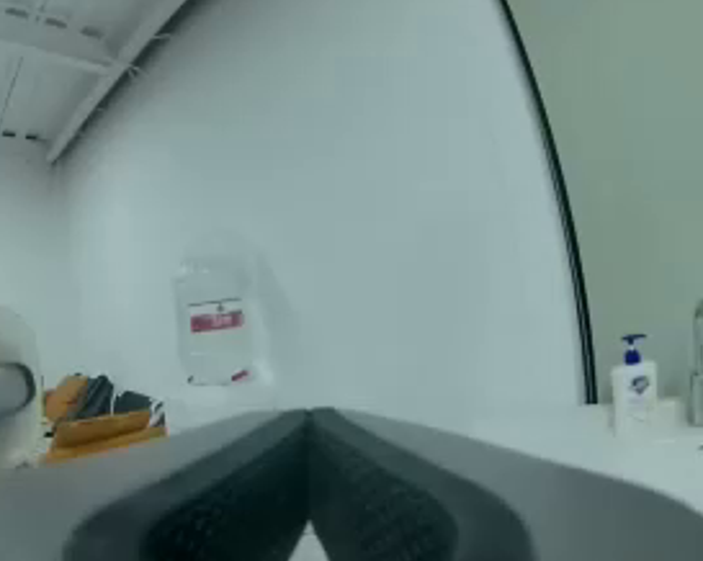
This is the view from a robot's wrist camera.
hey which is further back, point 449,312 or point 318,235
point 318,235
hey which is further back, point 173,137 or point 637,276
point 173,137
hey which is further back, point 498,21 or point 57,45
point 57,45
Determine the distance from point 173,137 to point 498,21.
1.65 m
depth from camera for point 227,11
1.52 m
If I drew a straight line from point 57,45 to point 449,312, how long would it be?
2.78 m
